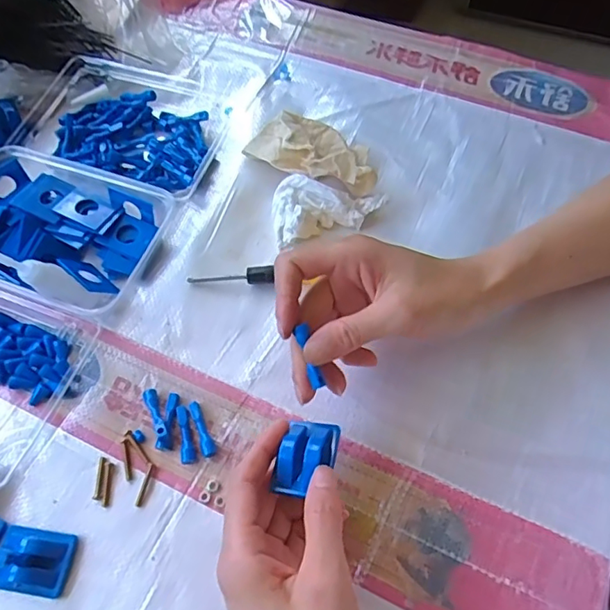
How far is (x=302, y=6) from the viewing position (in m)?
0.546

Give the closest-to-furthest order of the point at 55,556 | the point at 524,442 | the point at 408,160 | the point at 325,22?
the point at 55,556 → the point at 524,442 → the point at 408,160 → the point at 325,22

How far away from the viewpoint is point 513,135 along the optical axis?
1.506 feet

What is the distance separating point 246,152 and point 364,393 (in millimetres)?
226

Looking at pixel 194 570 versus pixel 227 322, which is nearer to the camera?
pixel 194 570

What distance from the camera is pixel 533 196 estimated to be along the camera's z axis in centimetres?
43.3

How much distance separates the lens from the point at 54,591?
1.017 feet

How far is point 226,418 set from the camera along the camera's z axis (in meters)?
0.357

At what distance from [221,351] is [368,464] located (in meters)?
0.127

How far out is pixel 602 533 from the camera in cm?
31.5

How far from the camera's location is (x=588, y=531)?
315 mm

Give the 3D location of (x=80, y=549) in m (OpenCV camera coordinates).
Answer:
(-0.137, 0.149, 0.325)

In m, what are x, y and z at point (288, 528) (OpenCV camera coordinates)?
(-0.009, 0.128, 0.307)

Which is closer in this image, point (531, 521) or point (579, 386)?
point (531, 521)

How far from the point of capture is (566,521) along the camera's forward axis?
31.7cm

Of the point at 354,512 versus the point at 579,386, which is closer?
the point at 354,512

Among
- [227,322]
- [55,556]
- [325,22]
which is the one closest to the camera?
[55,556]

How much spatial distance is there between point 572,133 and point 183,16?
407mm

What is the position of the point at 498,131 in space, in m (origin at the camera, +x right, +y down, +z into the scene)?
(0.169, -0.151, 0.460)

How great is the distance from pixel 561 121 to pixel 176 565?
46.8 centimetres

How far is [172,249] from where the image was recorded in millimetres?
423

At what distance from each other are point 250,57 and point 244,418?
0.367 metres

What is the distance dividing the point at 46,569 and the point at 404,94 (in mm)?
464
